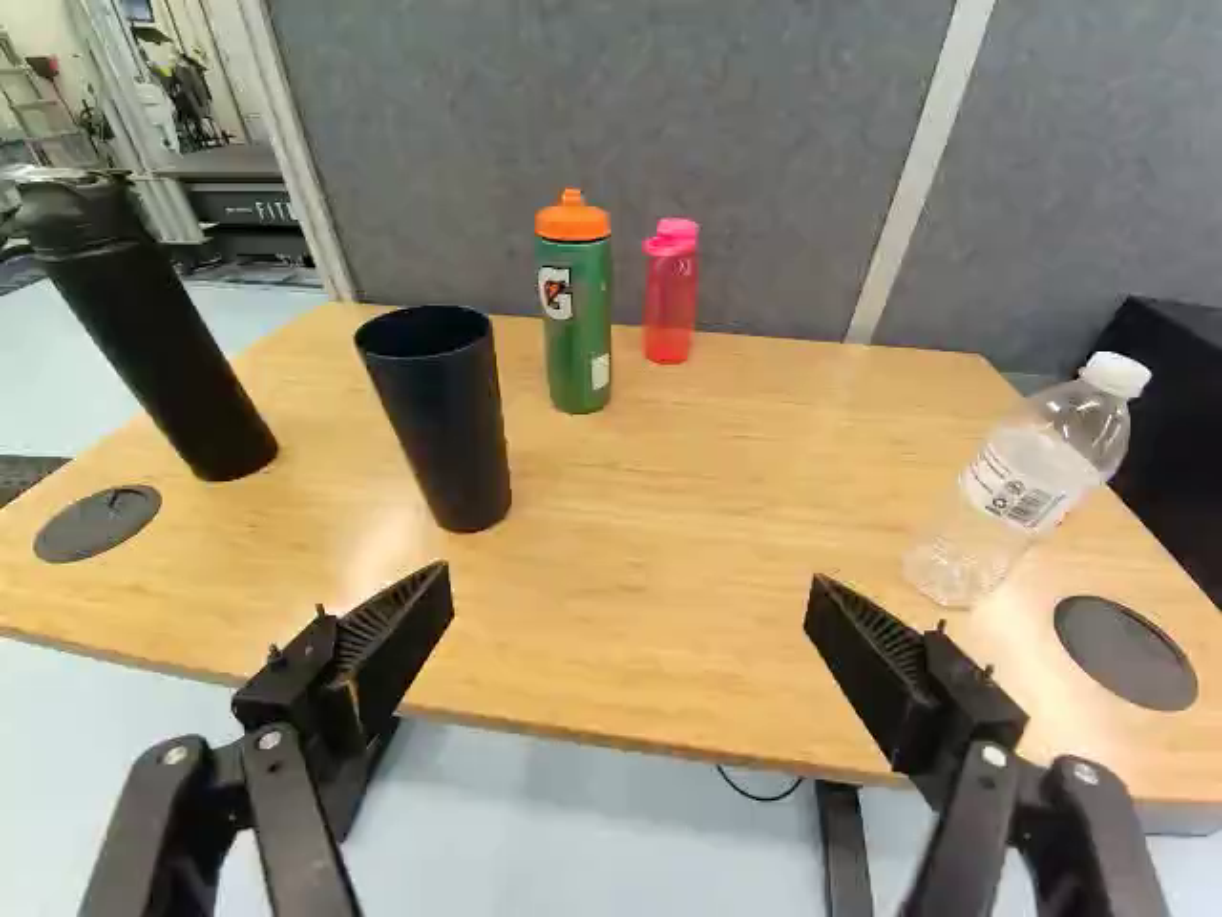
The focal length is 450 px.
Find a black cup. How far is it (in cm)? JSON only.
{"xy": [443, 423], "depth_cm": 31.7}
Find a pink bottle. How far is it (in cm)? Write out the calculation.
Location: (669, 298)
Endpoints: (670, 218), (670, 363)
Apparent size = 363 − 218 = 145 px
Actual size ≈ 17.7 cm
Distance = focal length × actual size ÷ apparent size = 450 × 17.7 ÷ 145 = 54.9 cm
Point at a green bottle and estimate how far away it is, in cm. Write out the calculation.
Location: (577, 321)
Endpoints: (573, 188), (573, 413)
Apparent size = 413 − 188 = 225 px
Actual size ≈ 22.5 cm
Distance = focal length × actual size ÷ apparent size = 450 × 22.5 ÷ 225 = 45.0 cm
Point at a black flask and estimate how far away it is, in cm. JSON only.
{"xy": [165, 354], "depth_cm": 35.7}
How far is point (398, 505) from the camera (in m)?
0.421
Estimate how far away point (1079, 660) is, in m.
0.322
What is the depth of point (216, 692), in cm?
93.8
